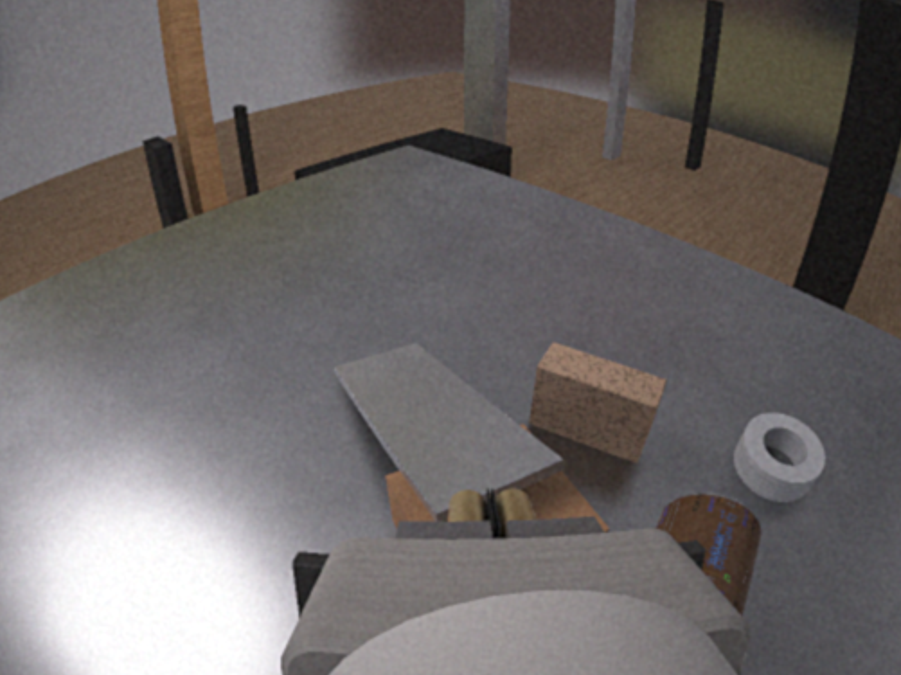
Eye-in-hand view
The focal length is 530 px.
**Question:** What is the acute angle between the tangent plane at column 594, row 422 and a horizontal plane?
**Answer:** 90°

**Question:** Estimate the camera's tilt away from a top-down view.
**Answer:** 52°

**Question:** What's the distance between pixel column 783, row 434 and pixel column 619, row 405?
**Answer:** 123 mm

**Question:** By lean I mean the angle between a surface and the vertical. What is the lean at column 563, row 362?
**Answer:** 89°

